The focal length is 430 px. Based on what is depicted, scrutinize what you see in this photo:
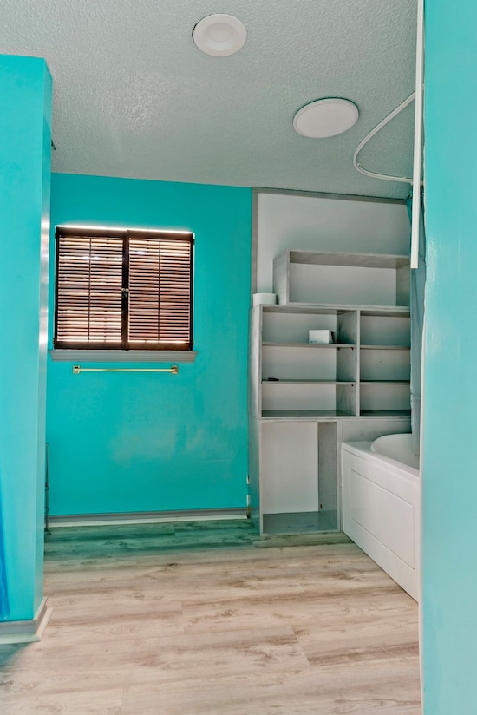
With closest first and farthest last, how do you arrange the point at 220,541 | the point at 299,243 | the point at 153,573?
the point at 153,573
the point at 220,541
the point at 299,243

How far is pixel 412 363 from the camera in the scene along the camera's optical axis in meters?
3.01

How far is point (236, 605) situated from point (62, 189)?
2.93 m

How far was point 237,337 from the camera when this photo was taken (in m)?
3.40

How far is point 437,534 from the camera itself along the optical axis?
114 centimetres

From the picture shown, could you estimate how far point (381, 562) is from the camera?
2572 mm

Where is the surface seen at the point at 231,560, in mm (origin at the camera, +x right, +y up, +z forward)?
(-41, -1216, 2629)

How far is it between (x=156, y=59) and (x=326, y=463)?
2812 millimetres

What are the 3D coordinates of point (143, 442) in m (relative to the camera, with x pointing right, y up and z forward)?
(-0.71, -0.64, 3.23)

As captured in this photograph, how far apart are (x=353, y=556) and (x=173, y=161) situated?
2.83 meters

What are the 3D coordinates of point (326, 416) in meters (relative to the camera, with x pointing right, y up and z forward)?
(0.64, -0.43, 3.18)

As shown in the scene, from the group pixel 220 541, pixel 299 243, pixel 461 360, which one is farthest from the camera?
pixel 299 243

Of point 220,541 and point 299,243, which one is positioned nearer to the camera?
point 220,541

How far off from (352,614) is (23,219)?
237 cm

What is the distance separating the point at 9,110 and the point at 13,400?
127cm

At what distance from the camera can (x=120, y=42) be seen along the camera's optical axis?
1.79 metres

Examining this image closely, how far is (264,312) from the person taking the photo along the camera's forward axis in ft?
11.0

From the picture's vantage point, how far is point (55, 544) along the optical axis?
110 inches

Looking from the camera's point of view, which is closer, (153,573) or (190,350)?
(153,573)

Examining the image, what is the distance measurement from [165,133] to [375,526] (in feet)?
8.78

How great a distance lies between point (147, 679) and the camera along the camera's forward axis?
163cm

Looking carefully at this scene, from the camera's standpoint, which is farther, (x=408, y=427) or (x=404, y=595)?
(x=408, y=427)

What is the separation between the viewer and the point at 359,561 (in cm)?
265
